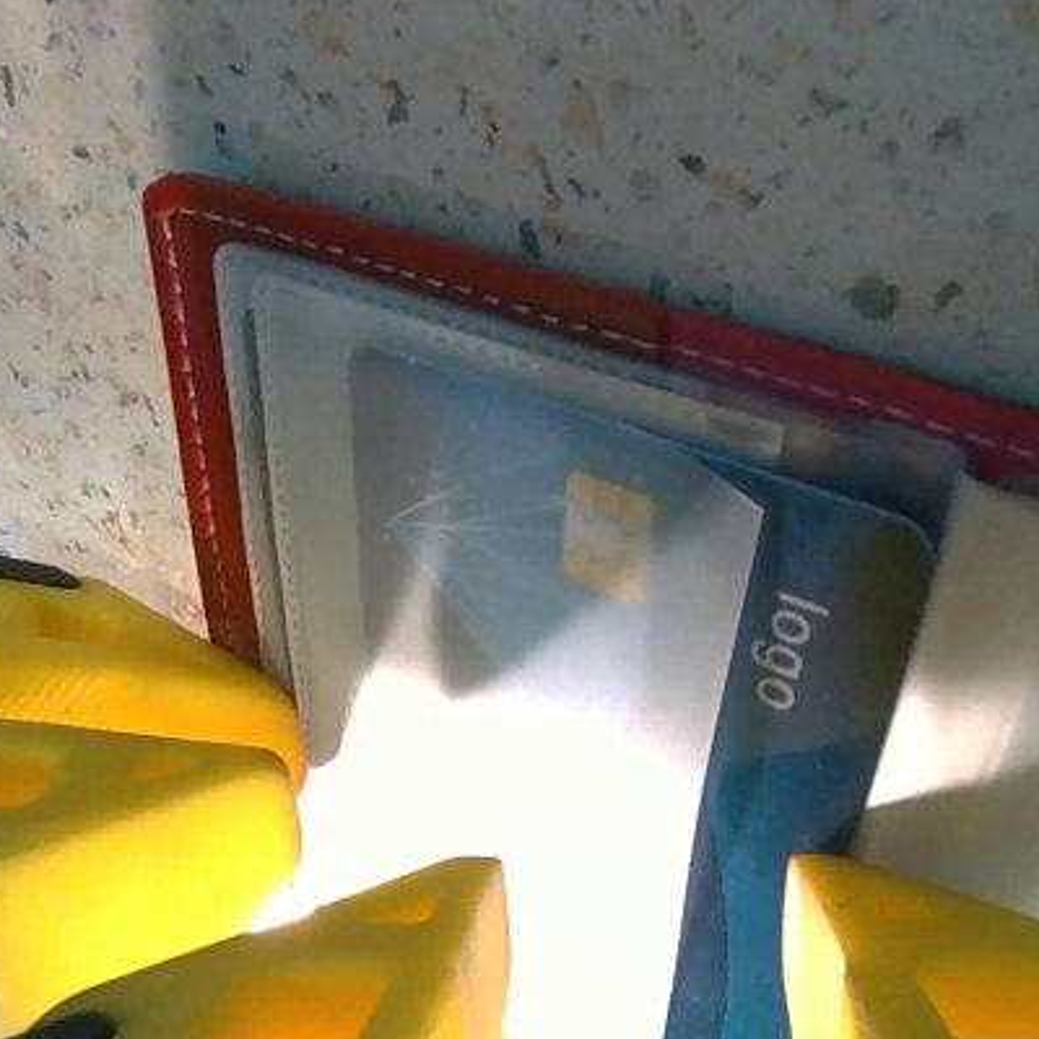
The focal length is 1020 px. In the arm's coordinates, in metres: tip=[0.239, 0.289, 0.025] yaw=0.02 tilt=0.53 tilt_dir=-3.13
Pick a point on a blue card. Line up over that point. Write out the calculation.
Blue card: at (796, 754)
Spot straight below the gripper: (690, 847)
Gap right in the image ≈ 0.010 m
Gap up in the image ≈ 0.016 m
Image right, in the arm's axes = (cos(yaw), sin(yaw)) = (cos(0.02), sin(0.02)) = (1.000, 0.020)
Image up, in the arm's axes = (-sin(yaw), cos(yaw)) = (-0.020, 1.000)
Move = gap right × image right + gap up × image up = 0.010 × (1.000, 0.020) + 0.016 × (-0.020, 1.000) = (0.010, 0.016) m
Goal = tip + move = (0.239, 0.289) + (0.010, 0.016) = (0.249, 0.305) m
Distance to move = √(0.010² + 0.016²) = 0.019 m
Lined up before the move (within 0.02 m)? 0.019 < 0.02, so yes
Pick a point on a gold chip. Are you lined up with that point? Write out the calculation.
Gold chip: at (611, 536)
Spot straight below the gripper: (690, 847)
Gap right in the image ≈ -0.008 m
Gap up in the image ≈ 0.032 m
Image right, in the arm's axes = (cos(yaw), sin(yaw)) = (cos(0.02), sin(0.02)) = (1.000, 0.020)
Image up, in the arm's axes = (-sin(yaw), cos(yaw)) = (-0.020, 1.000)
Move = gap right × image right + gap up × image up = -0.008 × (1.000, 0.020) + 0.032 × (-0.020, 1.000) = (-0.009, 0.032) m
Goal = tip + move = (0.239, 0.289) + (-0.009, 0.032) = (0.230, 0.321) m
Distance to move = √((-0.009)² + 0.032²) = 0.033 m
Lined up (within 0.02 m)? 0.033 ≥ 0.02, so no
